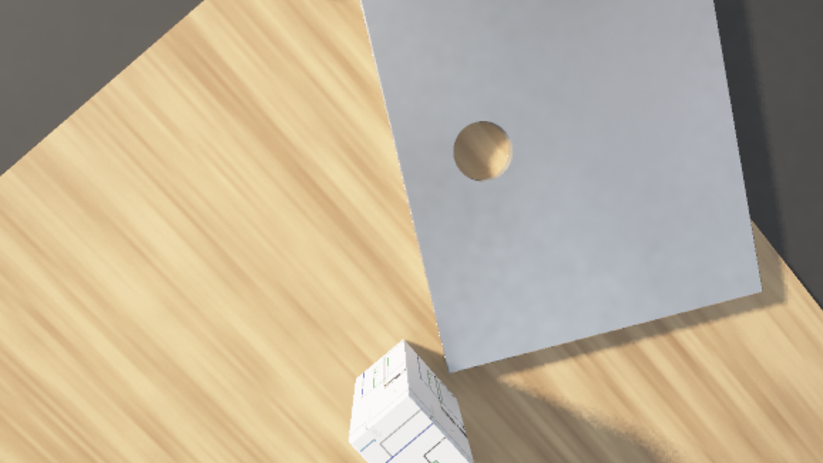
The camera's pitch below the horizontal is 81°.
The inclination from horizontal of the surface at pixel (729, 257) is 0°.
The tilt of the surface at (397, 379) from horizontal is 90°.
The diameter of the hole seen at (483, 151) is 25 millimetres.
